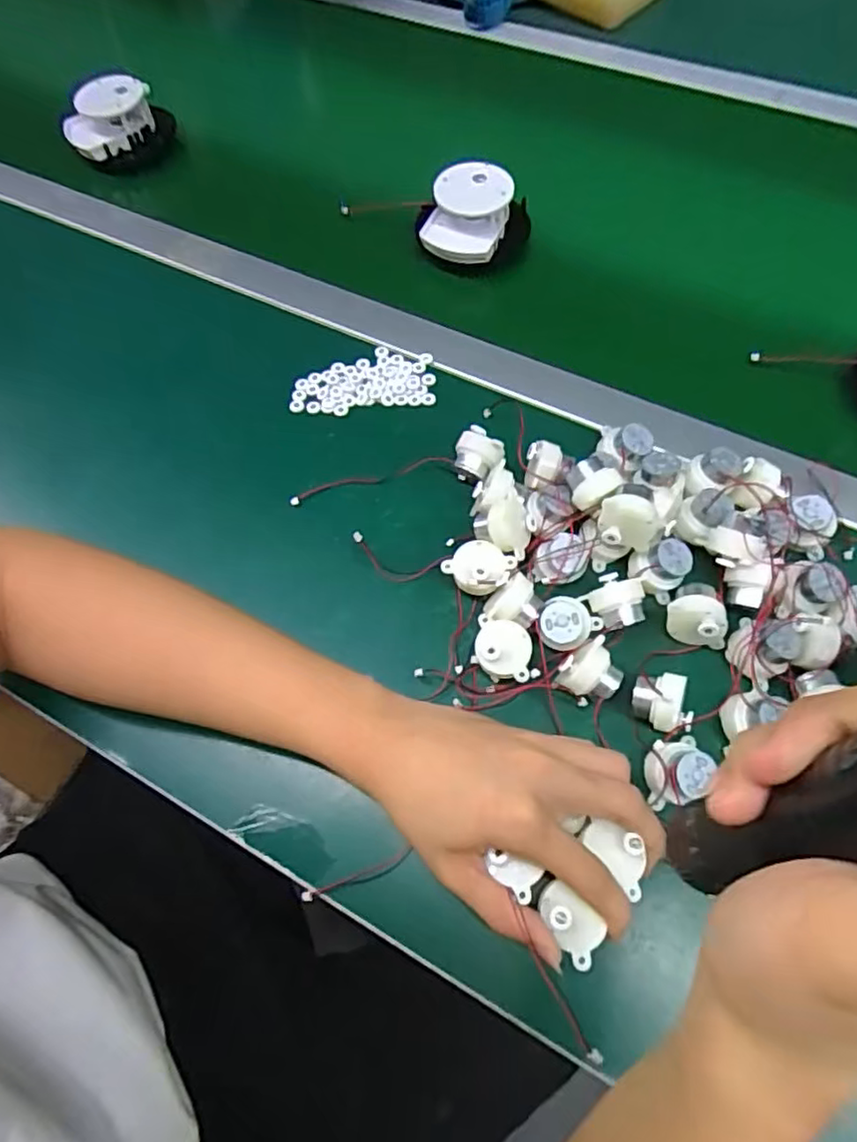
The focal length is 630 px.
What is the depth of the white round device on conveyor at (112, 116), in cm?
61.0
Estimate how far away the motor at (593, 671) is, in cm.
36.2
